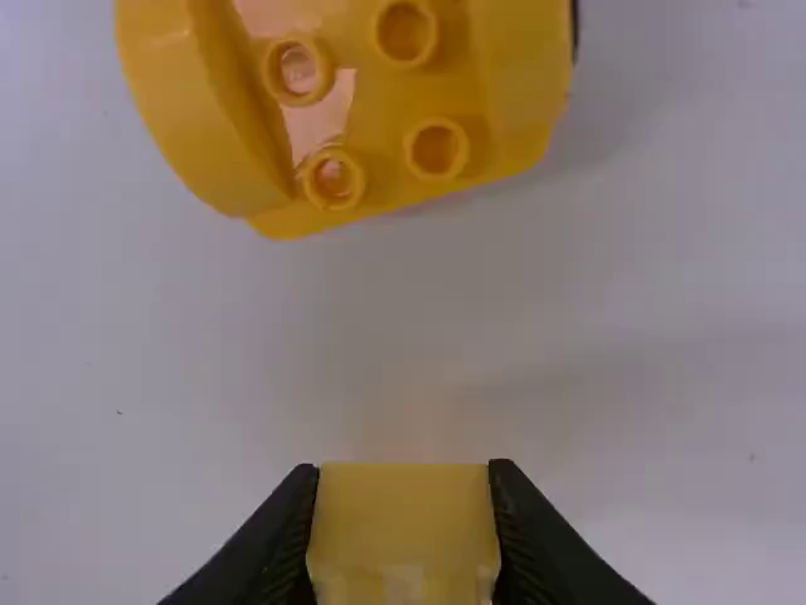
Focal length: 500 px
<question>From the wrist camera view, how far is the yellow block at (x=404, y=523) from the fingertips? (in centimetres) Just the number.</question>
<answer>1.2</answer>
